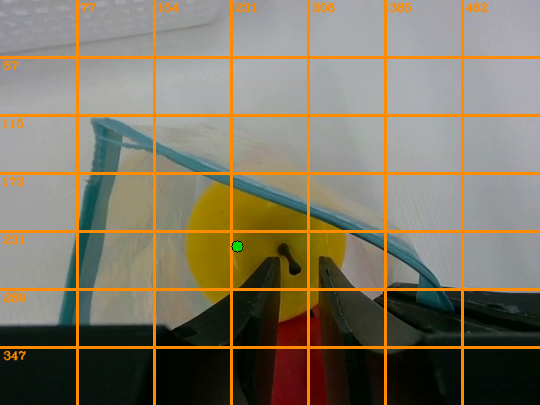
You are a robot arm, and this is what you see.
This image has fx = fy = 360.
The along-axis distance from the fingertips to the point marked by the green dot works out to 2.0 cm.
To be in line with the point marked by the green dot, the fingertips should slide 3.0 cm to the left.
